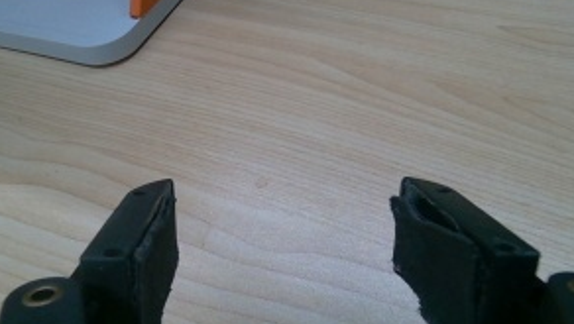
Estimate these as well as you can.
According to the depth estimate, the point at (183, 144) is 19.8 cm from the camera.
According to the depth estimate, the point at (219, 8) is 26.7 cm from the camera.
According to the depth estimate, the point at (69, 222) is 17.2 cm from the camera.
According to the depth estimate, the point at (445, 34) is 24.3 cm from the camera.
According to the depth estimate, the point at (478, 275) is 7.4 cm from the camera.
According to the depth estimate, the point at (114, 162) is 19.2 cm from the camera.
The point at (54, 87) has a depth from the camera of 22.7 cm.
